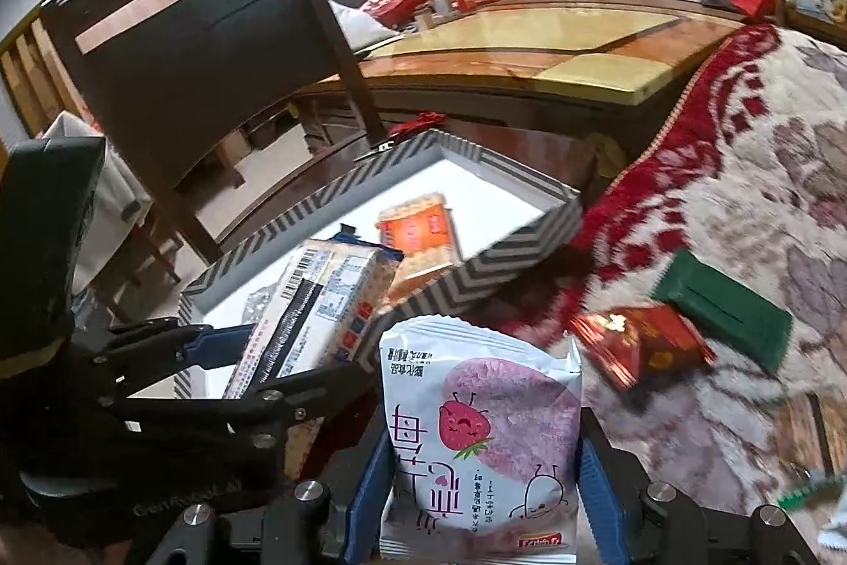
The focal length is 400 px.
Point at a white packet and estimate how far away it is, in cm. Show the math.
Position in the image: (482, 412)
Edges: (392, 442), (577, 442)
Size in pixels = 577 − 392 = 185 px
Actual size ≈ 5.1 cm
Depth = focal length × actual size / size in pixels = 400 × 5.1 / 185 = 11.0 cm
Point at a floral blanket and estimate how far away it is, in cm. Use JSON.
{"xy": [791, 166], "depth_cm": 28.6}
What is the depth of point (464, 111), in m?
0.691
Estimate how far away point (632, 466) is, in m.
0.087
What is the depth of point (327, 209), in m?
0.378
